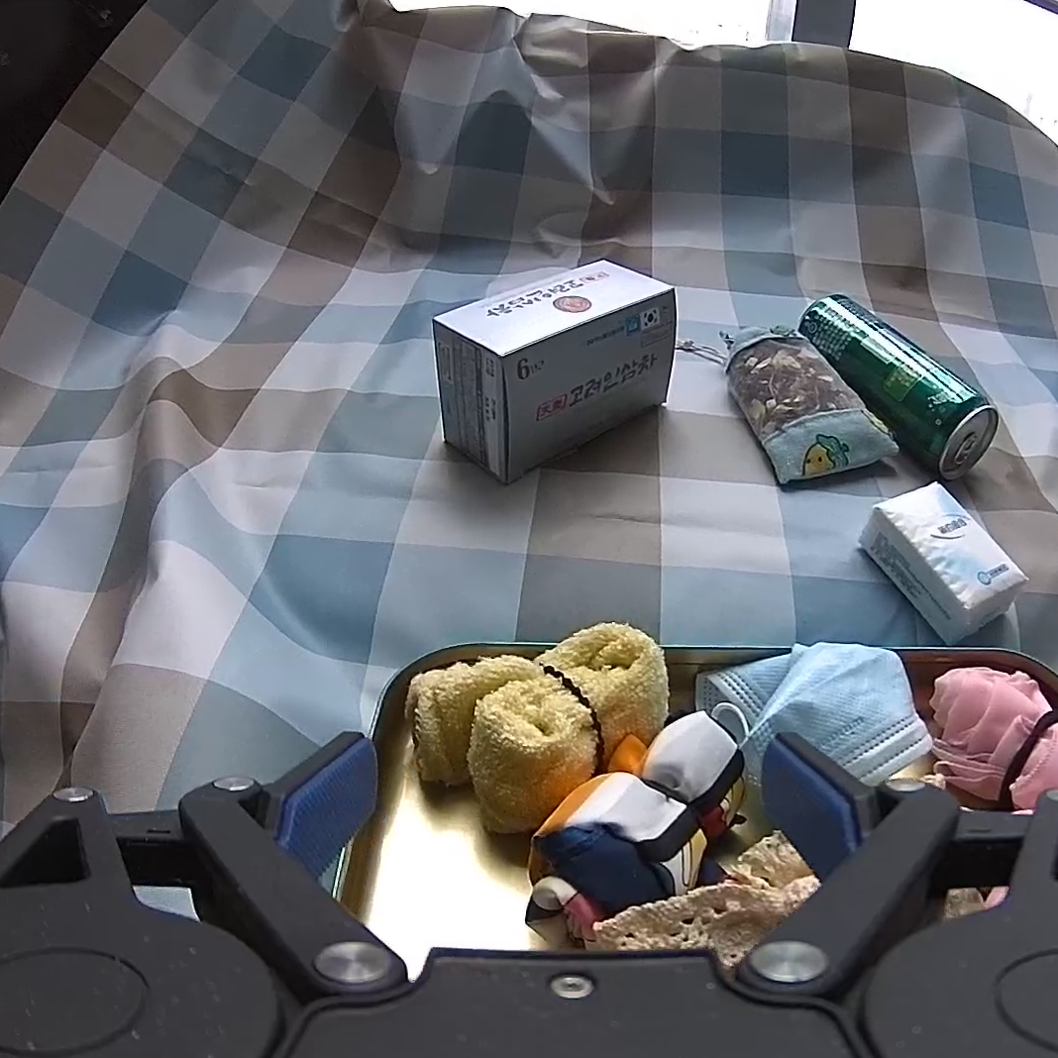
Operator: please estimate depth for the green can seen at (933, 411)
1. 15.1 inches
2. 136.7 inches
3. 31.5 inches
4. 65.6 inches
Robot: 1. 15.1 inches
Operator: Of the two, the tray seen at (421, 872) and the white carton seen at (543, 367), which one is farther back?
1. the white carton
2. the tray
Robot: 1. the white carton
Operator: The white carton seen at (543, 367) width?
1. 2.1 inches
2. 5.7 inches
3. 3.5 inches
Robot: 3. 3.5 inches
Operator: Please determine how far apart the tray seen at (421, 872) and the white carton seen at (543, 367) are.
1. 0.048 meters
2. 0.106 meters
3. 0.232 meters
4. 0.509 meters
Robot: 3. 0.232 meters
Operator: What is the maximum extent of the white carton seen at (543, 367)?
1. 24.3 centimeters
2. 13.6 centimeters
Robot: 2. 13.6 centimeters
